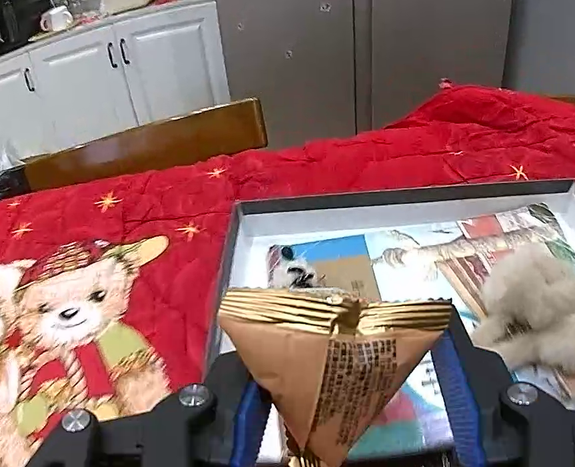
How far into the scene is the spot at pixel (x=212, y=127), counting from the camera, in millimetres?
That's 556 millimetres.
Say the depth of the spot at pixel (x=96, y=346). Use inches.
11.7 inches from the camera.
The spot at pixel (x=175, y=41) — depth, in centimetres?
143.1 centimetres.
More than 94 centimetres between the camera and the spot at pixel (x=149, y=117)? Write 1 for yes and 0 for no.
1
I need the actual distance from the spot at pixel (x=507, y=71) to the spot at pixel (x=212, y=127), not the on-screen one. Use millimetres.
Roughly 1142 millimetres in a straight line.
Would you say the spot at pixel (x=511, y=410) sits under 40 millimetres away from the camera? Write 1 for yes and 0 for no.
0
